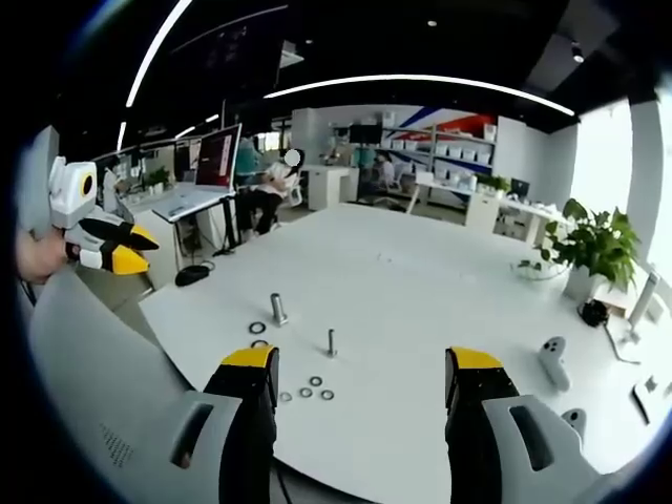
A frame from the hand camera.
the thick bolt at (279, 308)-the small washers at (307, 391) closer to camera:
the small washers
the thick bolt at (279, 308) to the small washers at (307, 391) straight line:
0.16 m
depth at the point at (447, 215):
4.29 m
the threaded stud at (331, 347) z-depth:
0.33 m
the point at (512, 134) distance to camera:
3.64 m
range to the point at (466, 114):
4.14 m
